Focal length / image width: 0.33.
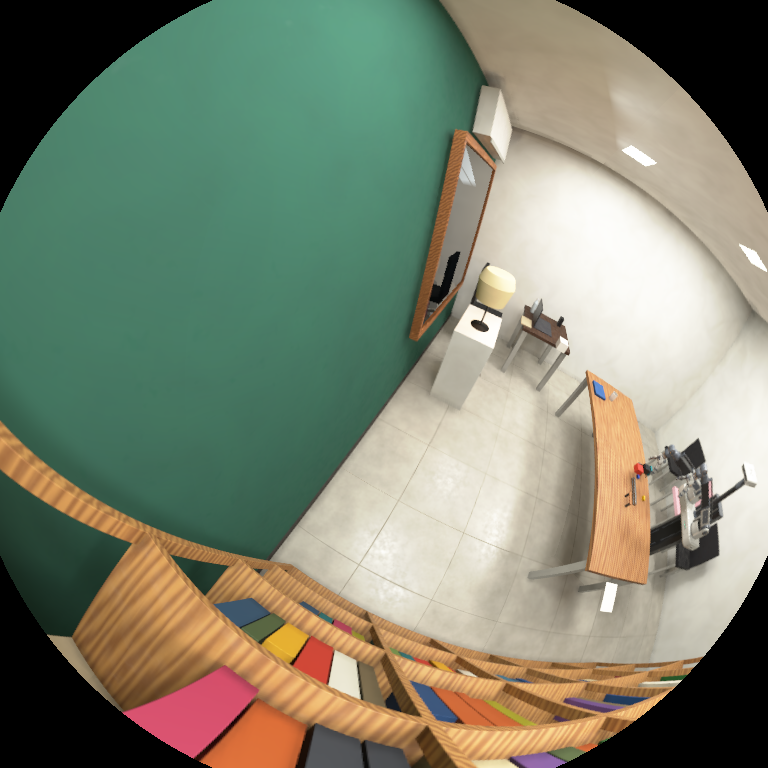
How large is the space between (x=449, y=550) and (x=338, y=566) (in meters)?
0.84

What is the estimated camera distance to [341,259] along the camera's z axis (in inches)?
31.27

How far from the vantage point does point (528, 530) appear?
5.631 ft

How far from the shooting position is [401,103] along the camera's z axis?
504 mm

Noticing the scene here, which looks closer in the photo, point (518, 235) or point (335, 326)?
point (335, 326)

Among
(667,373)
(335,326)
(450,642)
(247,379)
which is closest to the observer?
(247,379)

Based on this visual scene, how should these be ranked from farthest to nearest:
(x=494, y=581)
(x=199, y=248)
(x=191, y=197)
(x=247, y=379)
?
(x=494, y=581)
(x=247, y=379)
(x=199, y=248)
(x=191, y=197)

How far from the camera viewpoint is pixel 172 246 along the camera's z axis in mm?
295

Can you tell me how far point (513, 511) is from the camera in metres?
1.84

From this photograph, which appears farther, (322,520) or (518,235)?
(518,235)

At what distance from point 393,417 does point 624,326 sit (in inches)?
135.00

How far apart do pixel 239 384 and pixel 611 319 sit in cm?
404.1

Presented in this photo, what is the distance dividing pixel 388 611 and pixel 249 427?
1587 millimetres

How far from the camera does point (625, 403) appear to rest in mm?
1914

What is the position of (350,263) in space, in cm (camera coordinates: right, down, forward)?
(-12.3, -44.2, 85.4)

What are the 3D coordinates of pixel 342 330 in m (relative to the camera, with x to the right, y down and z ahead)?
(-0.176, -0.227, 1.049)

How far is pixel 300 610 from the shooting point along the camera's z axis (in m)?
0.56

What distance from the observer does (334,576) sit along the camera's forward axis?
139.4 cm

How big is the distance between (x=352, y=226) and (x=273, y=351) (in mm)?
494

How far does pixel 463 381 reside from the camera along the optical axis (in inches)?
90.12

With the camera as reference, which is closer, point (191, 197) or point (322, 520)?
point (191, 197)

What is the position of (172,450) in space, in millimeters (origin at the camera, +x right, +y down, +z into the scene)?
(-541, 170, 474)

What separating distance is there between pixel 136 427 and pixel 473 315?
2444mm
